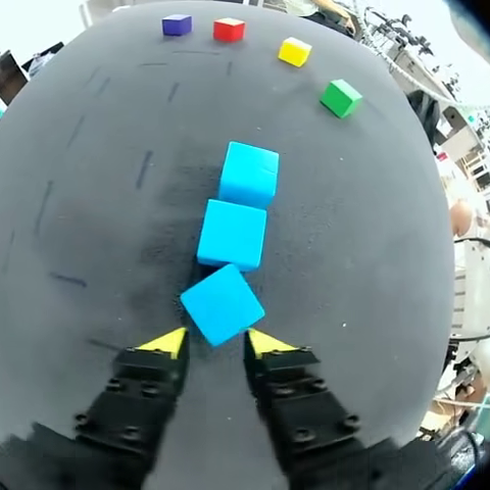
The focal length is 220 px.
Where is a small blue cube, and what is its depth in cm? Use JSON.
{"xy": [232, 237], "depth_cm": 10.4}
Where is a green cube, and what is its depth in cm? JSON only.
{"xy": [341, 97], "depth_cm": 14.3}
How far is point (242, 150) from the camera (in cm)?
11.4
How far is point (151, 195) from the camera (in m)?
0.136
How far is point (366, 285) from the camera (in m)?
0.134
